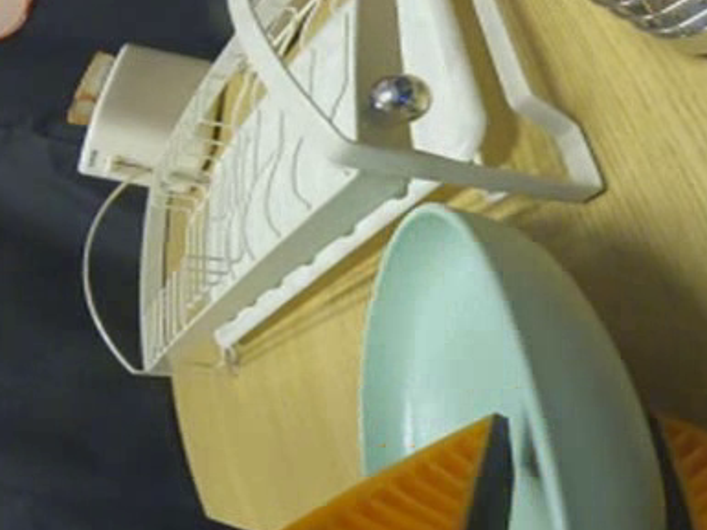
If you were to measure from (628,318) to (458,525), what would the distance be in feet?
0.427

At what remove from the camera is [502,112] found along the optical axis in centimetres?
27.0

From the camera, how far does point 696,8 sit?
0.148 metres

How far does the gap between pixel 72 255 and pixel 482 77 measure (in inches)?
41.23

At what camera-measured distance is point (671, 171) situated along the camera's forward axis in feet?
0.614

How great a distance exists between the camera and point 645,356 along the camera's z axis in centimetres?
19.0

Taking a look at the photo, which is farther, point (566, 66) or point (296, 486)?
point (296, 486)

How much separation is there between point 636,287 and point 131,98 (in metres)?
0.647

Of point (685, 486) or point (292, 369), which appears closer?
point (685, 486)

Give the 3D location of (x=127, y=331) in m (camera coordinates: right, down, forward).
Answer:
(-0.463, 0.153, 1.154)

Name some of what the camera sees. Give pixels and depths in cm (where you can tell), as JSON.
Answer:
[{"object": "pale green plate", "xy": [478, 364]}, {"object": "small white box", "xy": [145, 110], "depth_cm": 67.5}, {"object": "white dish rack", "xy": [331, 125]}]

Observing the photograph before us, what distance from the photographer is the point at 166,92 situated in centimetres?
70.0

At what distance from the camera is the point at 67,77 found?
942 millimetres

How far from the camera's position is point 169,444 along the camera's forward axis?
3.670 ft

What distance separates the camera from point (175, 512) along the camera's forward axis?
3.418 feet

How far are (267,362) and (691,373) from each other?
37.6 centimetres

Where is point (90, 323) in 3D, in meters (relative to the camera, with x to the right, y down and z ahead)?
(-0.532, 0.136, 1.119)

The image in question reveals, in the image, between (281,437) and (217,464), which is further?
(217,464)
